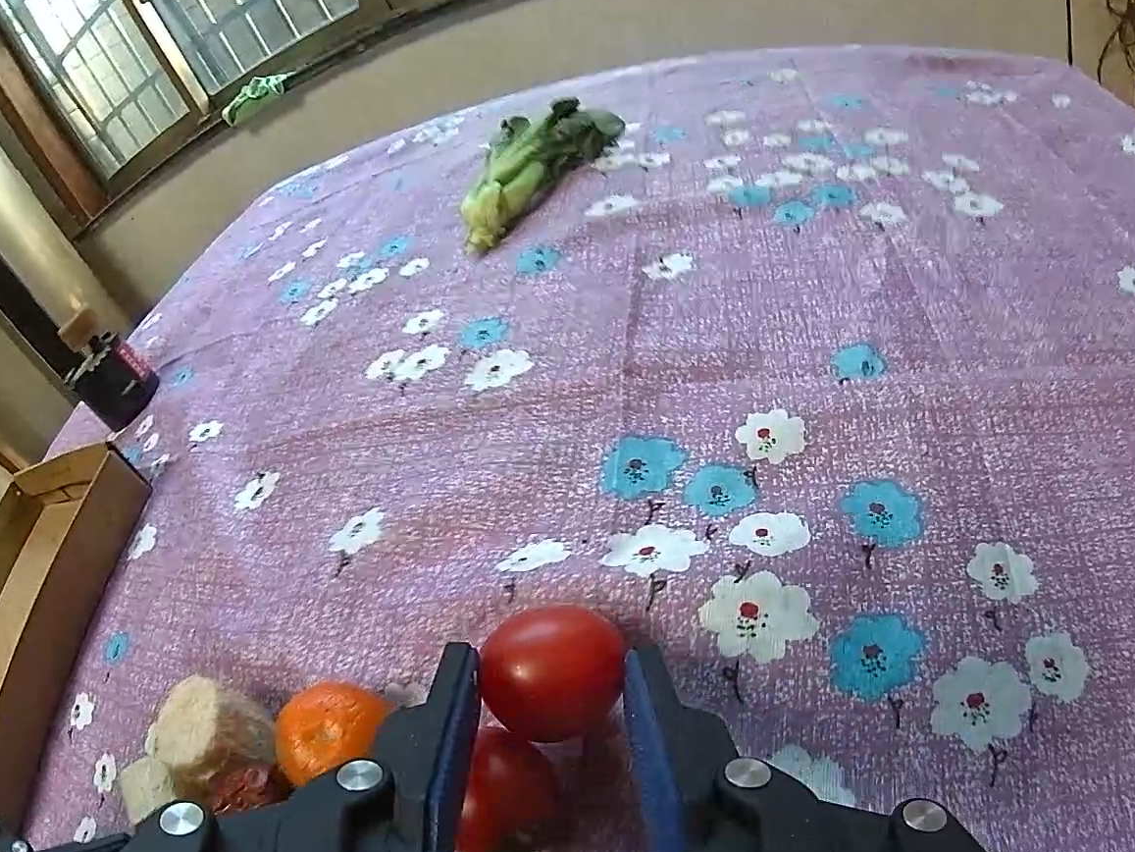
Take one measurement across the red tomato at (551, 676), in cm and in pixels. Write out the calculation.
True size ≈ 3.0 cm
Endpoints: (547, 742), (556, 606)
Size in pixels = √((556 − 547)² + (742 − 606)²) = 136 px
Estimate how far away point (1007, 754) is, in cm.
9.8
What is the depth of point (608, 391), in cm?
20.3
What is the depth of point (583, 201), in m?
0.301
